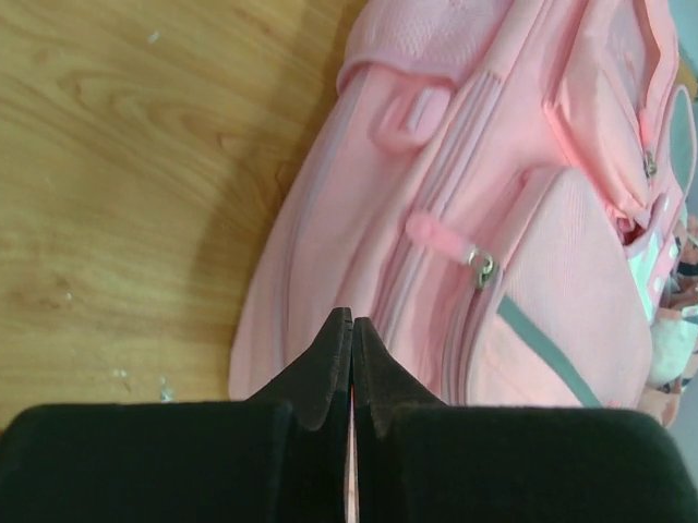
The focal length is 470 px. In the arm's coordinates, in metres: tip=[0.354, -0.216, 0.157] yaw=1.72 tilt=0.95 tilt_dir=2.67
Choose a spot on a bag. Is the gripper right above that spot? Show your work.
Bag: at (488, 179)
Where the gripper would land: (189, 265)
Gap right in the picture ≈ 0.090 m
Gap up in the picture ≈ 0.048 m
Picture right, in the arm's axes = (cos(yaw), sin(yaw)) = (cos(1.72), sin(1.72)) = (-0.149, 0.989)
Picture up, in the arm's axes = (-sin(yaw), cos(yaw)) = (-0.989, -0.149)
Move = gap right × picture right + gap up × picture up = 0.090 × (-0.149, 0.989) + 0.048 × (-0.989, -0.149) = (-0.061, 0.082) m
New position = tip + move = (0.354, -0.216) + (-0.061, 0.082) = (0.293, -0.134) m
Distance to move = √((-0.061)² + 0.082²) = 0.102 m
Lined up (within 0.02 m)? 0.102 ≥ 0.02, so no
